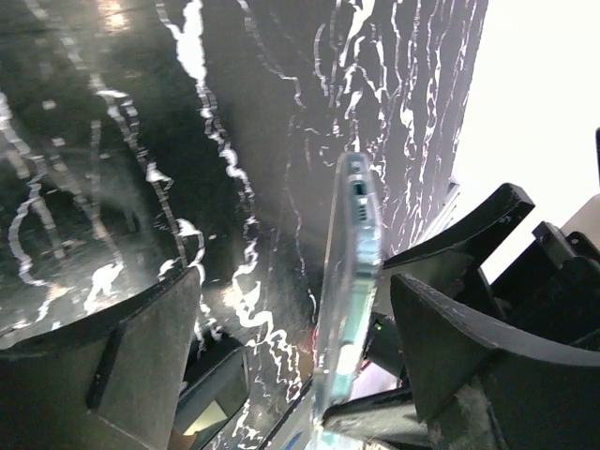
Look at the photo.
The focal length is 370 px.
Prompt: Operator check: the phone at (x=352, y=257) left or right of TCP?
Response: right

